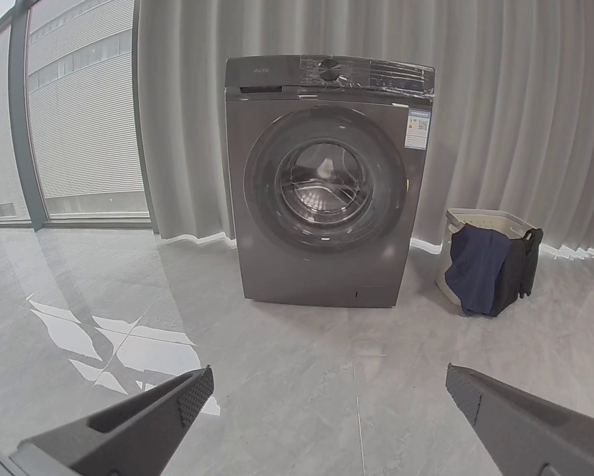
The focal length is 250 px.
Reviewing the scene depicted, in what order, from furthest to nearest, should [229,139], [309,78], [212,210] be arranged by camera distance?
[212,210] → [229,139] → [309,78]

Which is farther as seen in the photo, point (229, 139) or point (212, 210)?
point (212, 210)

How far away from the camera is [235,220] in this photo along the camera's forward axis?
0.839 m

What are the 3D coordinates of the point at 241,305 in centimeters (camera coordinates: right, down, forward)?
(-22.2, 26.5, 98.2)

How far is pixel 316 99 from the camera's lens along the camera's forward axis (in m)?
0.643

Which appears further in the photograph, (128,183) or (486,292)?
(128,183)

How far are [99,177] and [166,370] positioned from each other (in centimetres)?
162.2

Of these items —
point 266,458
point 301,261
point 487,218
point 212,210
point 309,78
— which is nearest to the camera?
point 266,458

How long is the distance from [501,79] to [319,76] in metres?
1.086

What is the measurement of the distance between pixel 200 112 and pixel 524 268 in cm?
167.5

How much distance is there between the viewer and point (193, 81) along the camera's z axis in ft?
3.710

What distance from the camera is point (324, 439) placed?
0.507 metres

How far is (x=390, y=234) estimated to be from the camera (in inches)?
31.00

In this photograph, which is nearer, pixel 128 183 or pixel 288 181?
pixel 288 181

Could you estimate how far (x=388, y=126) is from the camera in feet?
2.126

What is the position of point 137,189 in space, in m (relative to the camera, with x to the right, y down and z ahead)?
(-1.116, -0.340, 1.609)

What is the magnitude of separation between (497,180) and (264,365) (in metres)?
1.532

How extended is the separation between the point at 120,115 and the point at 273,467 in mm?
1902

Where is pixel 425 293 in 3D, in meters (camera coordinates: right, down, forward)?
(0.564, 0.248, 1.008)

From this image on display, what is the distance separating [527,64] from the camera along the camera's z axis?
0.848 m

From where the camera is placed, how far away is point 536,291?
0.943 m

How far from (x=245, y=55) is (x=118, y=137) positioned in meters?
1.007

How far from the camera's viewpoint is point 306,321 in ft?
2.945
